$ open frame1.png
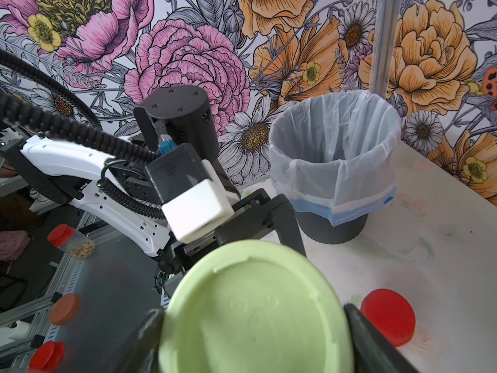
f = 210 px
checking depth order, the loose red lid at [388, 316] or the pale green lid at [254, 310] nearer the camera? the pale green lid
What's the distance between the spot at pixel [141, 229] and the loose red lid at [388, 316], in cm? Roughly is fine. 47 cm
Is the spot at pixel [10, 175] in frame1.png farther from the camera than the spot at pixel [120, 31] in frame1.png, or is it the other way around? the spot at pixel [10, 175] in frame1.png
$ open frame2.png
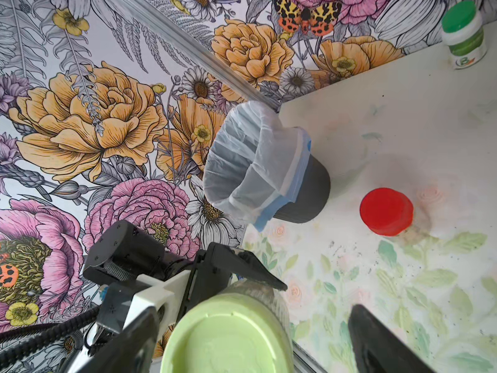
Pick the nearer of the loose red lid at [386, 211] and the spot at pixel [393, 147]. the loose red lid at [386, 211]
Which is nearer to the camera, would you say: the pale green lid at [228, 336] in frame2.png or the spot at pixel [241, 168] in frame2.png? the pale green lid at [228, 336] in frame2.png
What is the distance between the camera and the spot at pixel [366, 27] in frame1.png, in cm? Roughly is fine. 60 cm
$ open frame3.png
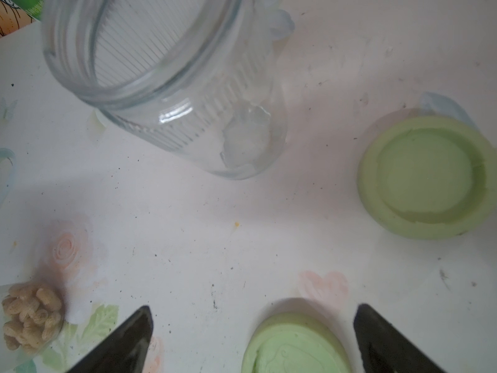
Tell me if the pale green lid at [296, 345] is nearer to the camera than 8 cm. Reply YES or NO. NO
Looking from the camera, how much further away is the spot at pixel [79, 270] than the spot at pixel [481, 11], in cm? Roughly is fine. 7 cm
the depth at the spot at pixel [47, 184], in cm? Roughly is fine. 27 cm
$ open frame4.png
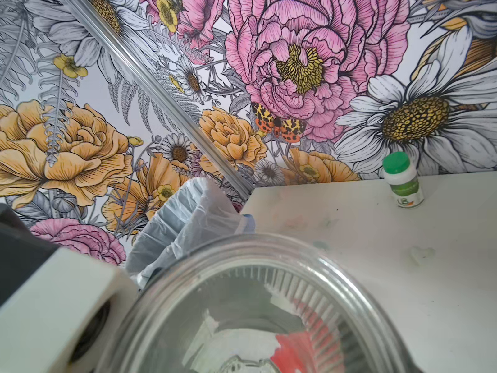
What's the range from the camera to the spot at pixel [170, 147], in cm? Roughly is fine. 75 cm
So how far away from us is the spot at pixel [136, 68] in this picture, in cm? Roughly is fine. 68 cm
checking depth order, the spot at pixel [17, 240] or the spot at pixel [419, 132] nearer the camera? the spot at pixel [17, 240]
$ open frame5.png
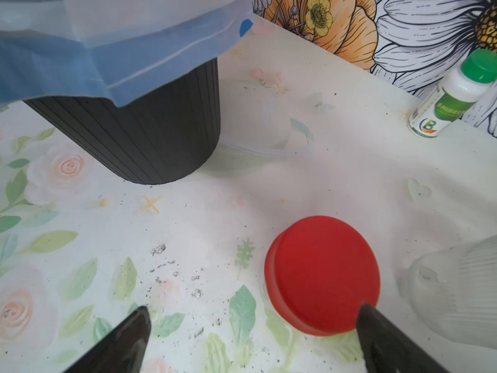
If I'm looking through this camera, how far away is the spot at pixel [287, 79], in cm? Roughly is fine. 38 cm
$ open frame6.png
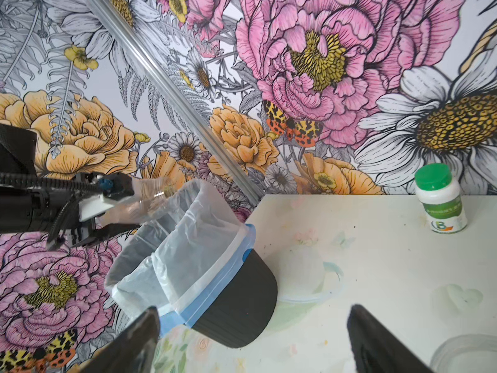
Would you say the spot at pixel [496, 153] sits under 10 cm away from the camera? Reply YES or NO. NO
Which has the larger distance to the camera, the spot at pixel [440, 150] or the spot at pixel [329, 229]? the spot at pixel [329, 229]
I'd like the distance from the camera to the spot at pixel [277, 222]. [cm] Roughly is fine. 63 cm
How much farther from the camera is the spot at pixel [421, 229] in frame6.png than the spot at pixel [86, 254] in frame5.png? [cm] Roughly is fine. 10 cm
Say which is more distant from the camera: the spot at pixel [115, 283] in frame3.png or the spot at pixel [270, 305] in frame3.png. the spot at pixel [115, 283] in frame3.png
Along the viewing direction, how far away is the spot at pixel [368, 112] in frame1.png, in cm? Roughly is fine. 43 cm
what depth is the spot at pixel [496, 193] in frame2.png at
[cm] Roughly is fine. 32 cm
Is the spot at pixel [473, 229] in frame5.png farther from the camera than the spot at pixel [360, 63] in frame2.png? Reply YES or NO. NO
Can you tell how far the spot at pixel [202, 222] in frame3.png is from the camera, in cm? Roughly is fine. 20 cm
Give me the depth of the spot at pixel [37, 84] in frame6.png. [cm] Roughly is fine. 54 cm
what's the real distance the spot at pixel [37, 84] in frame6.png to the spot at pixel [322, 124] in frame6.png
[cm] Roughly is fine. 70 cm
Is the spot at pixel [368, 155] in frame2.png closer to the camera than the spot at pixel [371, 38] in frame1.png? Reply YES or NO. YES
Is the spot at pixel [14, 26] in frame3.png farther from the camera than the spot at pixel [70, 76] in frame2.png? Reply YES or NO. NO
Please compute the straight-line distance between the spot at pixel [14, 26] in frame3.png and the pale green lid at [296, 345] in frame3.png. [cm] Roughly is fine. 56 cm
